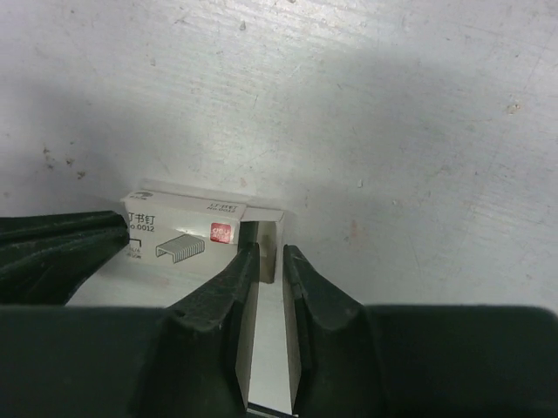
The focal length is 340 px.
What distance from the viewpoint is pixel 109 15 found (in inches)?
5.27

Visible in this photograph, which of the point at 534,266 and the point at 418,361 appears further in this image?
the point at 534,266

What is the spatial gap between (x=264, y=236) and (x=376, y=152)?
0.06 metres

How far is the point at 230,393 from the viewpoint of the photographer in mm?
68

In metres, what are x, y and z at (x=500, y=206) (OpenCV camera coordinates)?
(0.092, 0.000, 0.140)

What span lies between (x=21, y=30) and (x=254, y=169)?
11.2 cm

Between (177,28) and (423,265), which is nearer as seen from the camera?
(177,28)

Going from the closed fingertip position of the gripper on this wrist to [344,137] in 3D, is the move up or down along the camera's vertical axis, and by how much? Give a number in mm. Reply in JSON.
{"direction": "up", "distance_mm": 47}

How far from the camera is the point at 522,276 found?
150 millimetres

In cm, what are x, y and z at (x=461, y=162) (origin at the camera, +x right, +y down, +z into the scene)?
(7.3, -1.8, 13.6)

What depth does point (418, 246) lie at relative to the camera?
152 mm

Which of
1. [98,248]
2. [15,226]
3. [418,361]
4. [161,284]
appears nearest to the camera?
[418,361]

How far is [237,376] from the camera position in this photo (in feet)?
0.23

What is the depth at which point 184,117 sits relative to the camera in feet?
0.48

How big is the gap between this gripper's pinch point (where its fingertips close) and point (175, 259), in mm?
42

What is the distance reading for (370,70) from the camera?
0.421 ft

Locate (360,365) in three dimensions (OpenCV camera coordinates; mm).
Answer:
(9, 16, 35)

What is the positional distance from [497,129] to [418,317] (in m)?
0.13

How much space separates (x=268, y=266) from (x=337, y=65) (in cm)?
9.2

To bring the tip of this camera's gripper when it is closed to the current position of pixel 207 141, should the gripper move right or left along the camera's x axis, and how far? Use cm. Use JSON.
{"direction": "left", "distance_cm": 2.7}

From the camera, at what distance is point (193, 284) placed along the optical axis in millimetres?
177

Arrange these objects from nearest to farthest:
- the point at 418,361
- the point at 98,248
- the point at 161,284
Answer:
1. the point at 418,361
2. the point at 98,248
3. the point at 161,284

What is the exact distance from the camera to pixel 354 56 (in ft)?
0.42

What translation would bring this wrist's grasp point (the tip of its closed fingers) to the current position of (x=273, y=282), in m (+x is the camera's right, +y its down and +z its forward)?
(0.001, 0.018, 0.019)

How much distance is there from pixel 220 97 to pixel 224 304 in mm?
90

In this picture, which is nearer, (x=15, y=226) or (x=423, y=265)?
(x=15, y=226)

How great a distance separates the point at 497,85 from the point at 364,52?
5.0cm
